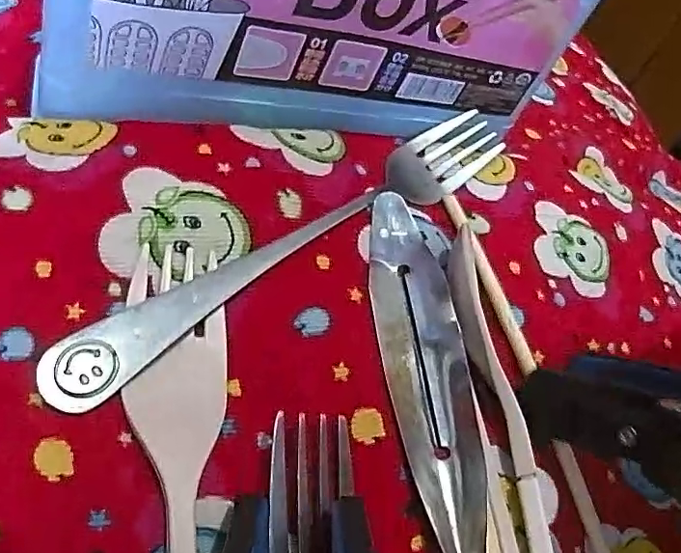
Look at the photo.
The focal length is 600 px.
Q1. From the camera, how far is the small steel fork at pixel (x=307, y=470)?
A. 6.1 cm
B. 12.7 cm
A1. B.

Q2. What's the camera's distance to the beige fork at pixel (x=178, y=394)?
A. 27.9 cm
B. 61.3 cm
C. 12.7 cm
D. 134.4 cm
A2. C.

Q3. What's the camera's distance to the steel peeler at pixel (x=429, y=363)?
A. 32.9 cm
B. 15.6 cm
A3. B.

